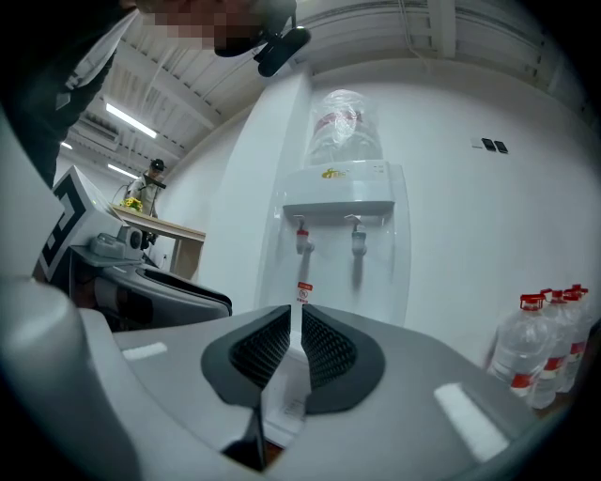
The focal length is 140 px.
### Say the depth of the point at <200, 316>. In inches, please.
about 3.4 in

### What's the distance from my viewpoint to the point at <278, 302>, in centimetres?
about 30.7 cm

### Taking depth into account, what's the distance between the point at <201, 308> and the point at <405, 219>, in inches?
about 11.9 in

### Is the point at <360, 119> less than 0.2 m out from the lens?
no

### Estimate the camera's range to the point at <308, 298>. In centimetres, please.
about 28.9 cm

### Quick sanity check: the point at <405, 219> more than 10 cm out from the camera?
yes

